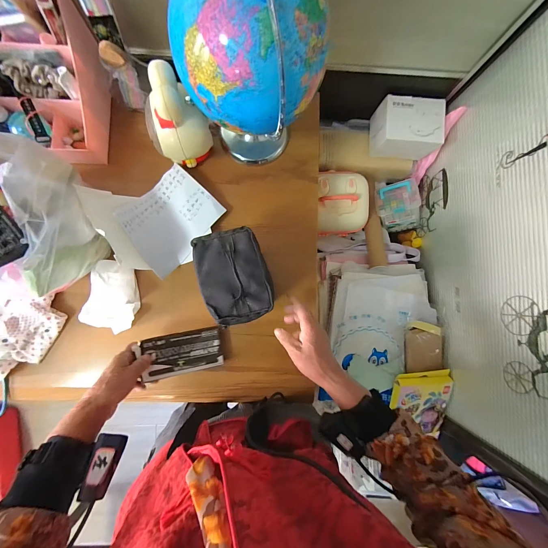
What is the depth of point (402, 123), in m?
0.631
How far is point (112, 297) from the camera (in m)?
0.485
